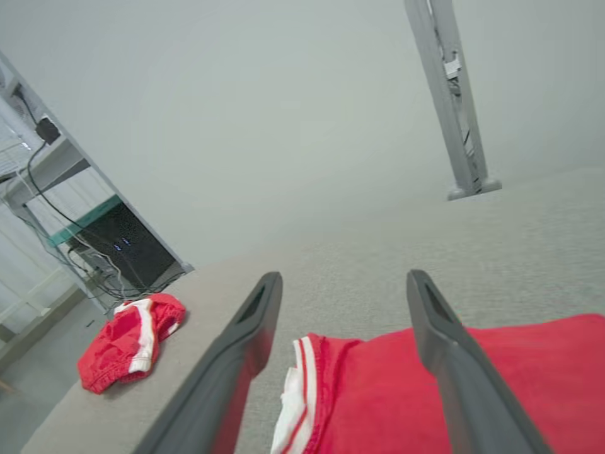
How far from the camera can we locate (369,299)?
1.058 ft

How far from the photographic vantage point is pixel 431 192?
67.2 cm

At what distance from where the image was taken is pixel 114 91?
31.91 inches

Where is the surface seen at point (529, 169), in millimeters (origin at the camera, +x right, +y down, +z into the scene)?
(429, -111, 550)

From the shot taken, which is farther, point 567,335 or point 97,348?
point 97,348

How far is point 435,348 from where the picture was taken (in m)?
0.073

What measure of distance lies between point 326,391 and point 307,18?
579 millimetres

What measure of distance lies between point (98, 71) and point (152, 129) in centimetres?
15.9

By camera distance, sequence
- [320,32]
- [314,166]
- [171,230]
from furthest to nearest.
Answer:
1. [171,230]
2. [314,166]
3. [320,32]

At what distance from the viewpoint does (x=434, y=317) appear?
76 mm

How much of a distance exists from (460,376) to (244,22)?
68.8 centimetres

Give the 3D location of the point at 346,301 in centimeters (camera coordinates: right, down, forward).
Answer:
(5.0, 8.4, 34.4)

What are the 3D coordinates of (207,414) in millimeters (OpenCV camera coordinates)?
(-19, 38, 62)

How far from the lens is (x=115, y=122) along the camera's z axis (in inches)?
34.20

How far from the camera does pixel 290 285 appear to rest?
0.452m

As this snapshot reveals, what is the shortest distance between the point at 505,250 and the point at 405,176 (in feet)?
1.352

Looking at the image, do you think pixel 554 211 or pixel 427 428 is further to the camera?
pixel 554 211

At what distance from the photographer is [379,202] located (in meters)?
0.721

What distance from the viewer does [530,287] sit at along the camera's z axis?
0.221 m

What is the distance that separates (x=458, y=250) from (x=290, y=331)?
8.06 inches

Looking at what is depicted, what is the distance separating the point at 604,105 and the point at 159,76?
2.822 feet

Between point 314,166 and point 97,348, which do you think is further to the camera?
point 314,166

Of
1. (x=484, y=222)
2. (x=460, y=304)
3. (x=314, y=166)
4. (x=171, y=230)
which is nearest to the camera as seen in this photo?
(x=460, y=304)
